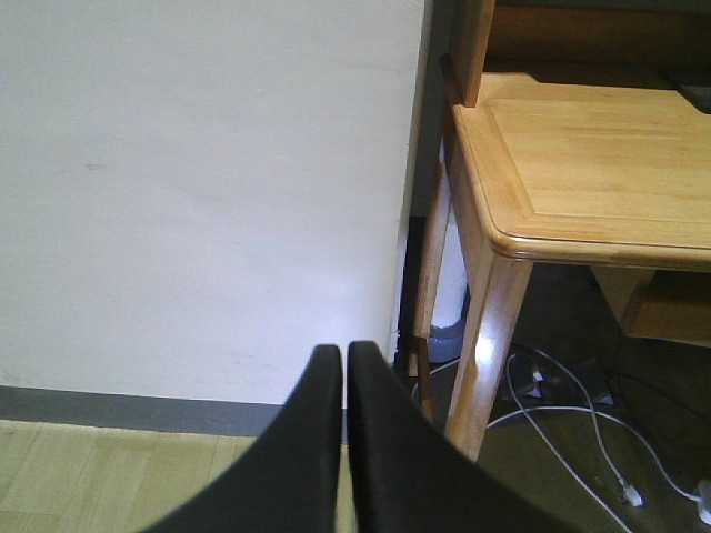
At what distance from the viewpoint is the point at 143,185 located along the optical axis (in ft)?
2.70

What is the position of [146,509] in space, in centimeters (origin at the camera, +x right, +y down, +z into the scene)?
(-36.6, 49.5, 103.4)

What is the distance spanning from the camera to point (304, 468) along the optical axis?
2.83 inches

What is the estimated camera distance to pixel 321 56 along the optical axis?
69.4 centimetres

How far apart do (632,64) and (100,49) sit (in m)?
0.79

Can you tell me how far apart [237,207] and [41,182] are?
0.963ft

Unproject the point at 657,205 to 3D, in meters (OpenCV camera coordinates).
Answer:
(0.301, -0.036, 0.531)

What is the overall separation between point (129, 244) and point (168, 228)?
0.08m

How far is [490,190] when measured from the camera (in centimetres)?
55.0

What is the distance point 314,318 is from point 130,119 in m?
0.43

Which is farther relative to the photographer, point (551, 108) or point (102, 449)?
point (102, 449)

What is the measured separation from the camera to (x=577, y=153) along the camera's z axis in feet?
2.03

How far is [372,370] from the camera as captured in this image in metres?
0.10

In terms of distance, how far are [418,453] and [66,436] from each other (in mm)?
1288

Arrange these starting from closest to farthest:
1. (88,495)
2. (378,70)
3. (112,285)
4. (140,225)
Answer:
1. (378,70)
2. (140,225)
3. (112,285)
4. (88,495)

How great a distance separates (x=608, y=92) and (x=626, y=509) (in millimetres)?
800

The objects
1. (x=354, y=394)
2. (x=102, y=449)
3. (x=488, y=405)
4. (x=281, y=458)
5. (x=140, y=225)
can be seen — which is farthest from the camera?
(x=102, y=449)

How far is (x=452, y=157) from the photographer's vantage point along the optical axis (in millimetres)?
726

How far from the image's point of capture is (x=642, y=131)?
67.1 cm

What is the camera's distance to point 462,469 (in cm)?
7.2

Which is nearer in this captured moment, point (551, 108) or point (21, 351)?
point (551, 108)

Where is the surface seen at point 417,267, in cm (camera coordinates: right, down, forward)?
(16.4, 5.2, 120.9)

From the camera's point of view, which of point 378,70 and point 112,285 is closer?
point 378,70
